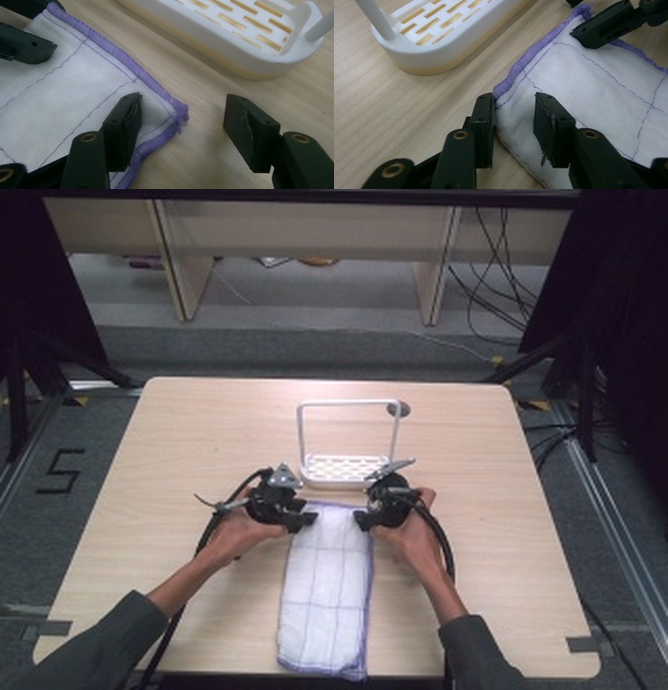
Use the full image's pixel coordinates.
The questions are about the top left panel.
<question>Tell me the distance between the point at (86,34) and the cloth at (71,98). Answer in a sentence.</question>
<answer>From the point at (86,34) to the cloth at (71,98) it is 0.039 metres.</answer>
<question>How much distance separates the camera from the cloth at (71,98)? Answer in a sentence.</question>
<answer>The cloth at (71,98) is at a depth of 0.093 metres.</answer>
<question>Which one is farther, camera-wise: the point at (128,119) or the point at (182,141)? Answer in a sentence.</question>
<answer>Between the point at (128,119) and the point at (182,141), the object deeper in the scene is the point at (182,141).</answer>
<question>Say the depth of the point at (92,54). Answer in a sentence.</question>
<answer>Measured from the camera, the point at (92,54) is 0.102 metres away.</answer>
